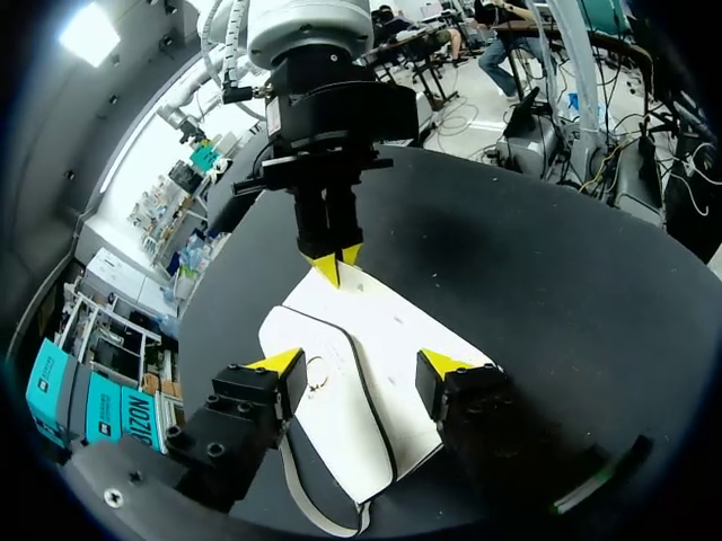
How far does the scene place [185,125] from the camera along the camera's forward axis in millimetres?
828

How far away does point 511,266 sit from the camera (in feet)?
0.579

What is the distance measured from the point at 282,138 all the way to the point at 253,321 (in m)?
0.297

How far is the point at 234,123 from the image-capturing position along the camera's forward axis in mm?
3431

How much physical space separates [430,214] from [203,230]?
15.823ft

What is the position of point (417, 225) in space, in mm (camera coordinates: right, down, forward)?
(63, -47, 256)

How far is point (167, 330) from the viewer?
263.8 cm

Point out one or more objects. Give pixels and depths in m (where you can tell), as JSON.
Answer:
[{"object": "white bag", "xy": [389, 321], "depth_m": 0.165}, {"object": "grey strap", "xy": [317, 517]}]

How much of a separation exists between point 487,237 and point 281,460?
32.7 cm

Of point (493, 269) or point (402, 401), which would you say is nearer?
point (402, 401)

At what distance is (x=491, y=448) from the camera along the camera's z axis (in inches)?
1.79

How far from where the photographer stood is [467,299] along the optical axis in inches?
7.38

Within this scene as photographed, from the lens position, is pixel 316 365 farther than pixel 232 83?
Yes

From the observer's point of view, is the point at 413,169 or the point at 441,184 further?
the point at 413,169

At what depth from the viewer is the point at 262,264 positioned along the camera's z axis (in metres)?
0.414

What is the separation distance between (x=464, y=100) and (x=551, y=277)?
95.08 inches

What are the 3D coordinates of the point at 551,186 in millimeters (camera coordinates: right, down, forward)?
(200, -86, 181)

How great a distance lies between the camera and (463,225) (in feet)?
0.734
